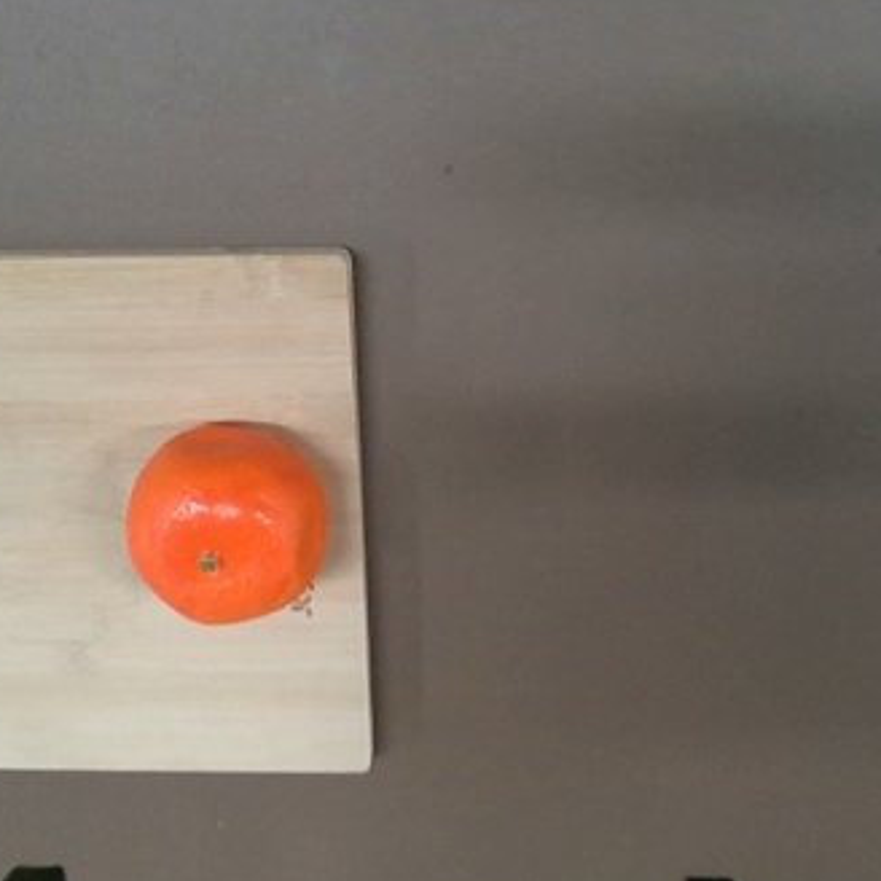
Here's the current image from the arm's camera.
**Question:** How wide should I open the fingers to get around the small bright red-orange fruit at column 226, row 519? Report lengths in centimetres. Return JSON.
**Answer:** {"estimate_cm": 7.4}

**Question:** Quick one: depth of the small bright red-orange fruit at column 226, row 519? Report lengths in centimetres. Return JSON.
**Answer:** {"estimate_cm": 37.3}

